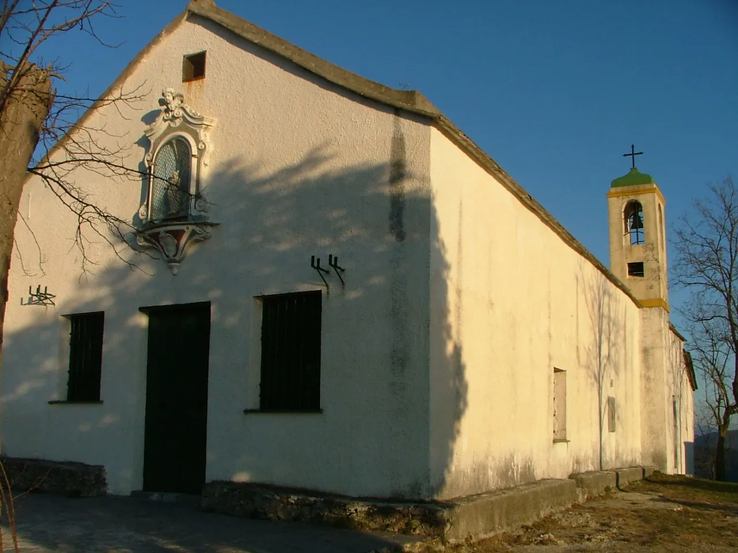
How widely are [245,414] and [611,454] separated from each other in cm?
1018

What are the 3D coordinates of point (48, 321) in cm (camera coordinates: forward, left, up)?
(1198, 504, -71)

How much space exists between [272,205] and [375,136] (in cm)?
169

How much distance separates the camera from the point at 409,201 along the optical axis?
8.84 meters

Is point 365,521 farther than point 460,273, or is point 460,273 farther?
point 460,273

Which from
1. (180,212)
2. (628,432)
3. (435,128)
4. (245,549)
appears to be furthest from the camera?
(628,432)

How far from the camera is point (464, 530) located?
805 centimetres

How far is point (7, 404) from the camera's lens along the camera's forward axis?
12.1m

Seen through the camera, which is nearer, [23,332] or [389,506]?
[389,506]

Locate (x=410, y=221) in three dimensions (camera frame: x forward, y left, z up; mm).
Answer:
(8781, -481, 634)

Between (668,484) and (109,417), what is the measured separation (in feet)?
42.8

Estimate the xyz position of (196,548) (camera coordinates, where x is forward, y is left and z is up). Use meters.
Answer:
(7.13, 1.61, -2.54)

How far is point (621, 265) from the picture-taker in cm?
2136

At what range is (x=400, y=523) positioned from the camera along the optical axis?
7.82 m

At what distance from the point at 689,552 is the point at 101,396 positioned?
26.6 feet

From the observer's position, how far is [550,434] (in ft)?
41.6

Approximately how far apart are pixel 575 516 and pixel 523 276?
12.0ft

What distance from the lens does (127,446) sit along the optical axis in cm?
1064

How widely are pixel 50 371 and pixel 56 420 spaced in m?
0.78

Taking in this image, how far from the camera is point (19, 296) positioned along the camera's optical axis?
40.6 feet

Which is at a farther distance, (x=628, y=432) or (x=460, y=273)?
(x=628, y=432)

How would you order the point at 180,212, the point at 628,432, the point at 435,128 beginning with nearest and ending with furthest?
the point at 435,128
the point at 180,212
the point at 628,432

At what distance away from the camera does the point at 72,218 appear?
39.8 feet
